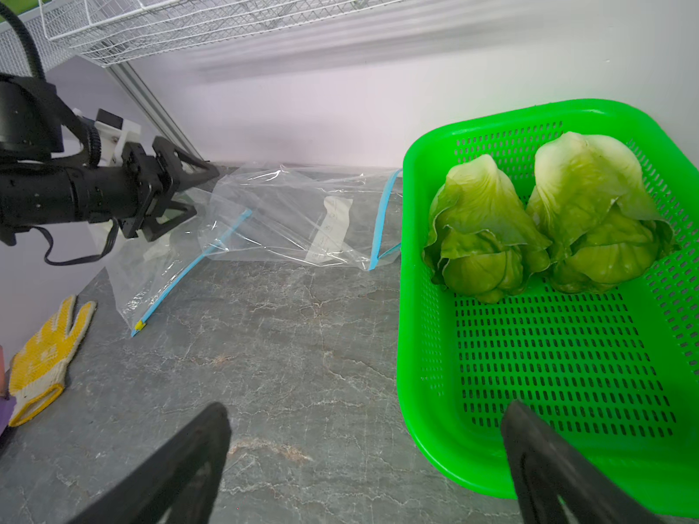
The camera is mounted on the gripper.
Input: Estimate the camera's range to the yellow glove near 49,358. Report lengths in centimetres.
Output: 51
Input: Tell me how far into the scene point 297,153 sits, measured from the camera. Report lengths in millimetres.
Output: 626
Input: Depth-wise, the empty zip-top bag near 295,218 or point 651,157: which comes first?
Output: point 651,157
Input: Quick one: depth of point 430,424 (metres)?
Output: 0.21
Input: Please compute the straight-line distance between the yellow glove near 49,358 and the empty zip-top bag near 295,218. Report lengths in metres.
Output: 0.45
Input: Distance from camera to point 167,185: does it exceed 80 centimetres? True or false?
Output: false
